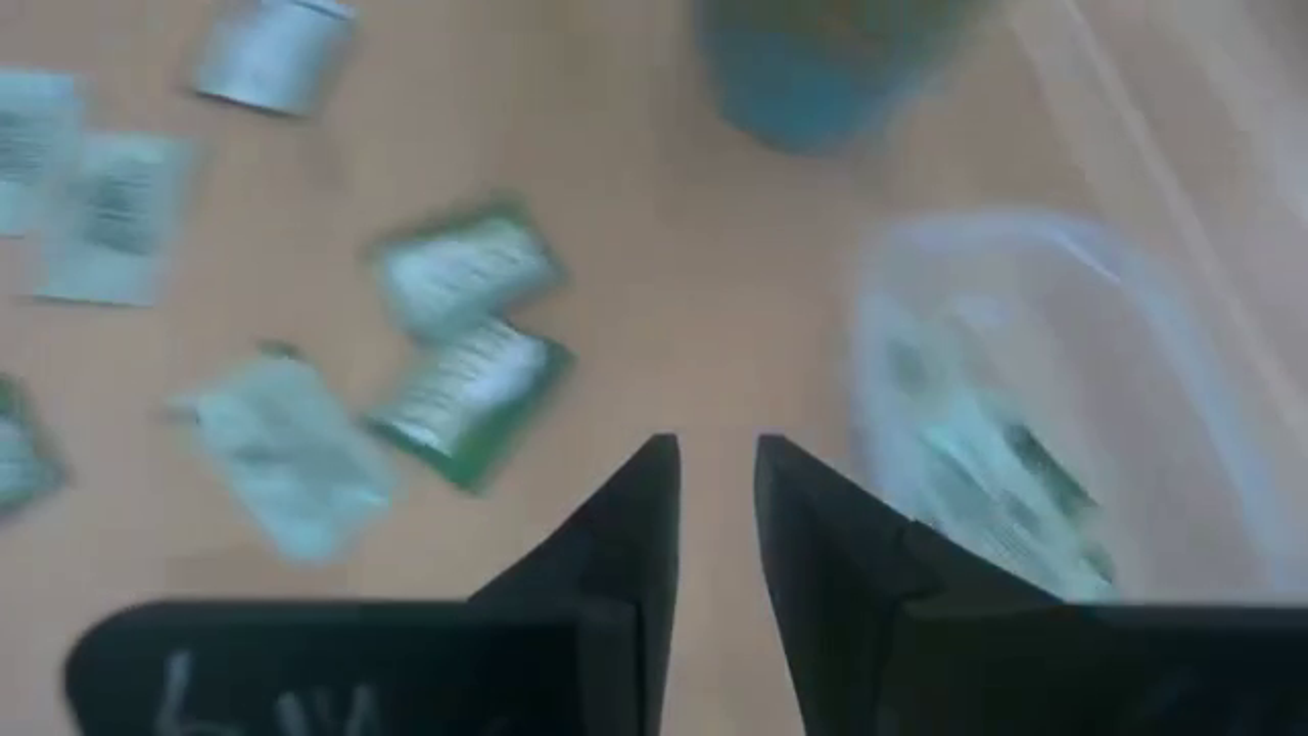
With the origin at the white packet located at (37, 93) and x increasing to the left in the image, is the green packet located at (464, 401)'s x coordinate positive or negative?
negative
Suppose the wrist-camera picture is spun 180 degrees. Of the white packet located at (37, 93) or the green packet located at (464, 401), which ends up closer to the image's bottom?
the white packet
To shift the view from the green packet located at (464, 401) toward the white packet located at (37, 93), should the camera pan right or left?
left
